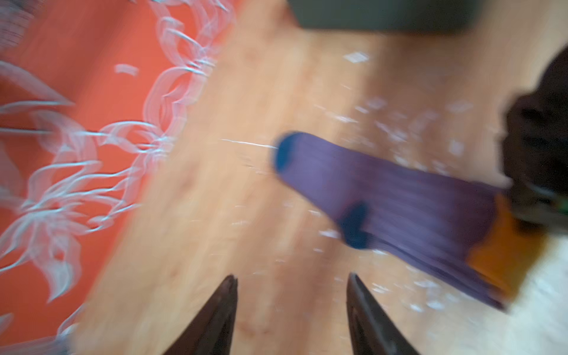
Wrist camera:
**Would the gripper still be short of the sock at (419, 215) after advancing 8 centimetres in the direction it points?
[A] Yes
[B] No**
A

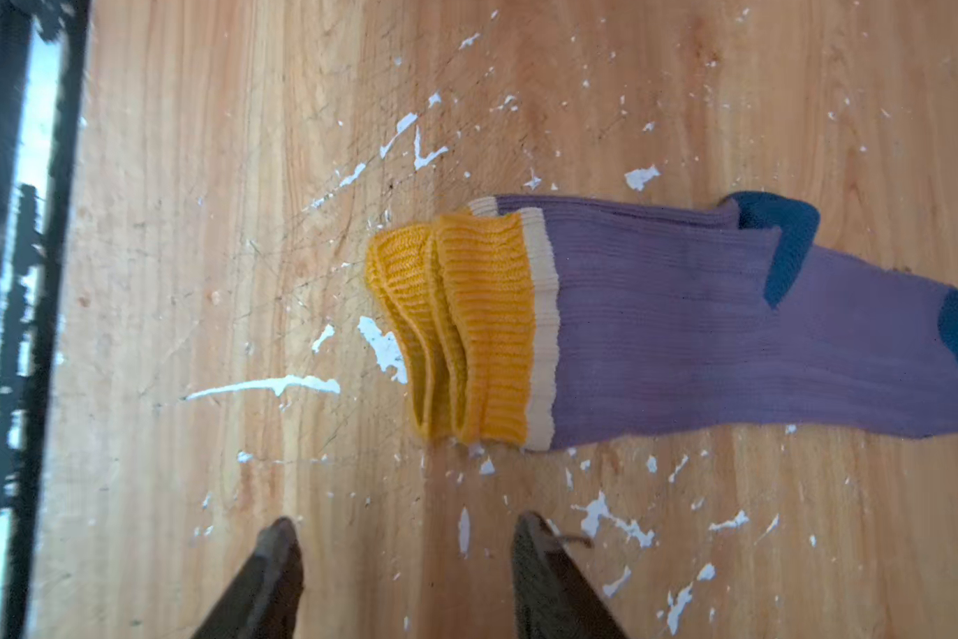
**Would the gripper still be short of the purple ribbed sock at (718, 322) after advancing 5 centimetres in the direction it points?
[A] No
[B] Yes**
B

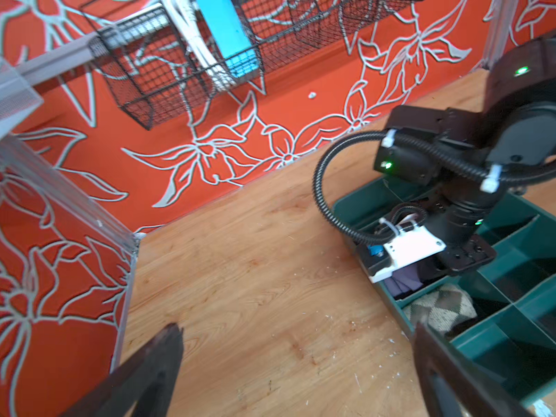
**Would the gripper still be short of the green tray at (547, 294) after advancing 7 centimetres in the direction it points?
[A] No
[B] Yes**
B

